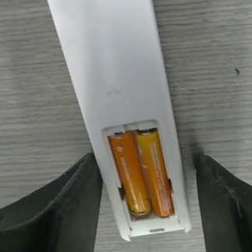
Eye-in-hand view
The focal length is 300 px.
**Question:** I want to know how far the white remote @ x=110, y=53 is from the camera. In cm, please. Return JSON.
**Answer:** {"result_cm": 11.0}

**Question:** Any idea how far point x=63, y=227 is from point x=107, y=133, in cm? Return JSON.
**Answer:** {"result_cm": 4.8}

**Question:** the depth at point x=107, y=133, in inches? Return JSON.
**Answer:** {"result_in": 4.9}

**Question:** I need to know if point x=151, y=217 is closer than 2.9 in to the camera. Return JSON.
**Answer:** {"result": false}

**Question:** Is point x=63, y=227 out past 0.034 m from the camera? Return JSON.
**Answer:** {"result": true}

